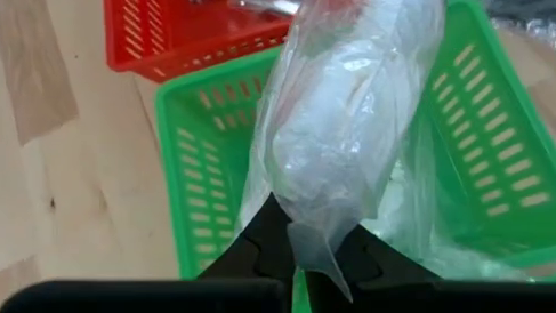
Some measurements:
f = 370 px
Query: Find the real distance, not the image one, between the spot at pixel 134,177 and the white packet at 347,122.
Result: About 17.5 centimeters
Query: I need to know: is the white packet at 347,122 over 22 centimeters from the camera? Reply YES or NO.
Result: NO
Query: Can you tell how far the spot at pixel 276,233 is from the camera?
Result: About 7.7 centimeters
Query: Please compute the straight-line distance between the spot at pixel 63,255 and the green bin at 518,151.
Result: About 24.2 centimeters
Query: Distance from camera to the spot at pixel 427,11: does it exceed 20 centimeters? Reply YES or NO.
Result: NO
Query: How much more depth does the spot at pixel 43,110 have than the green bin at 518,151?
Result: About 9.2 centimeters
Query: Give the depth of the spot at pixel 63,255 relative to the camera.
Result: About 21.7 centimeters
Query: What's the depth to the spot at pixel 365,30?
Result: About 9.6 centimeters
